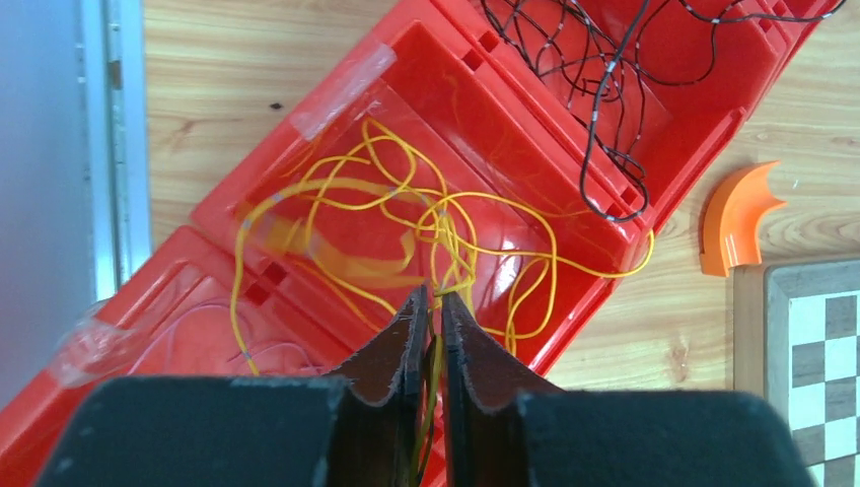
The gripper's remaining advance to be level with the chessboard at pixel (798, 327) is 6.6 cm.
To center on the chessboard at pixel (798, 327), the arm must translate right.
